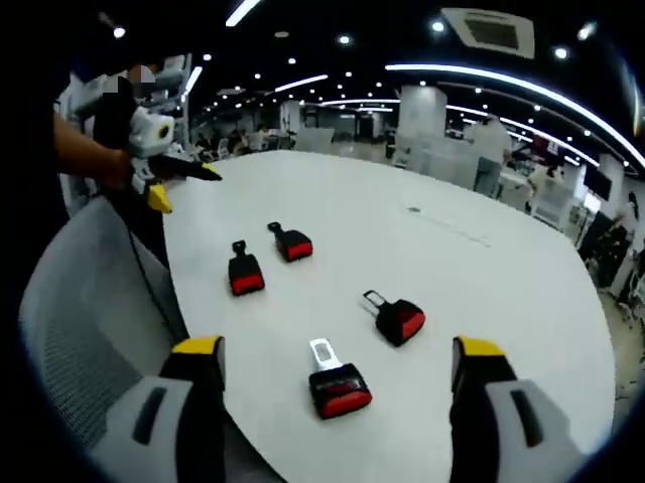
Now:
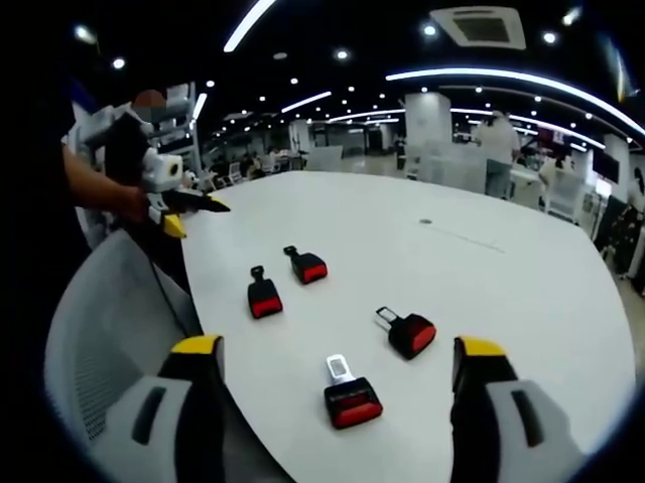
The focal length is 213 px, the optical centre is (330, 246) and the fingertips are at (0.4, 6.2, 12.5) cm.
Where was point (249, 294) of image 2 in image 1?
[229, 269]
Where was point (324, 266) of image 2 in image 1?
[309, 244]
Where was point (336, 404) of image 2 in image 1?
[322, 393]
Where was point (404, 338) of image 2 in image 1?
[392, 324]
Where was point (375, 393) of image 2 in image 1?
[364, 382]
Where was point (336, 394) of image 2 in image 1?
[322, 382]
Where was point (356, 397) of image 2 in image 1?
[344, 386]
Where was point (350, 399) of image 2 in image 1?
[337, 387]
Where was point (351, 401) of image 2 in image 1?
[338, 390]
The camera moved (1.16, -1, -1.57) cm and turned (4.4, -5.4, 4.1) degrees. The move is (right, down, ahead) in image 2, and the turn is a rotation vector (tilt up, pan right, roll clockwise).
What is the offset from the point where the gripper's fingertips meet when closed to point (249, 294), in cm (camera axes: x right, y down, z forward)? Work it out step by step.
Match in image 1: (229, 269)
Lens distortion: small
With the camera's turn undone = (229, 269) rotated by (-4.4, 5.4, -4.1) degrees = (254, 291)
Disparity in x = 254 - 249 = 5 px, too small to triangulate
Depth by eye: about 31.1 cm
Right of the camera: about -12.8 cm
Down from the camera: about 7.6 cm
Offset = (right, down, depth) - fingertips = (-12.8, 7.6, 31.1) - (0.4, 6.2, 12.5) = (-13.2, 1.4, 18.6) cm
Between the fingers? no
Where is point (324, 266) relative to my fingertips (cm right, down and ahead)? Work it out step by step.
Match in image 1: (309, 244)
Lens distortion: small
With the camera's turn undone = (309, 244) rotated by (-4.4, 5.4, -4.1) degrees = (330, 261)
Disparity in x = 330 - 324 = 6 px, too small to triangulate
Depth by eye: about 38.3 cm
Right of the camera = (x - centre x) * depth / focal length = (324 - 330) * 38.3 / 213 = -1.1 cm
Down from the camera = (y - centre y) * depth / focal length = (266 - 246) * 38.3 / 213 = 3.6 cm
Offset = (right, down, depth) - fingertips = (-1.1, 3.6, 38.3) - (0.4, 6.2, 12.5) = (-1.5, -2.6, 25.8) cm
Between the fingers? no
